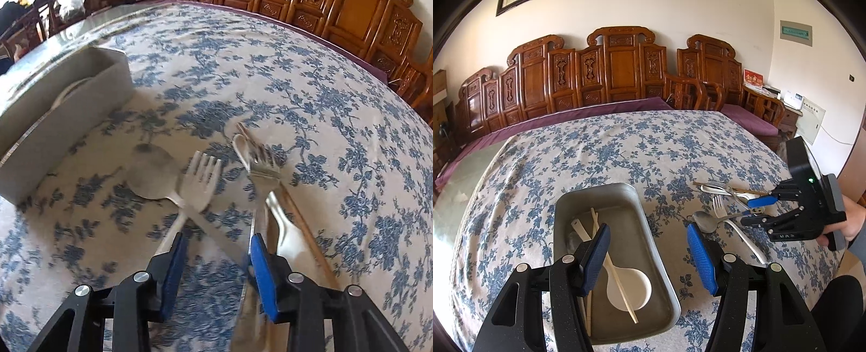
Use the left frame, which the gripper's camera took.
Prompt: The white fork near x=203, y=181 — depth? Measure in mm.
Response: The camera is 164 mm from the white fork near x=203, y=181.

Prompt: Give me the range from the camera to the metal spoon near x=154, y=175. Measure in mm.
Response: It's 165 mm away.

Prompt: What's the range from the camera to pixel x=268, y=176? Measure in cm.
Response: Its depth is about 16 cm.

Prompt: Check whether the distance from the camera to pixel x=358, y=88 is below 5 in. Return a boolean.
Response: false

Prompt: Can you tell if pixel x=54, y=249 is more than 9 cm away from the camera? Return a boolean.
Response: true

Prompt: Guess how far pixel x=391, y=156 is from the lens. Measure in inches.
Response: 8 in from the camera.

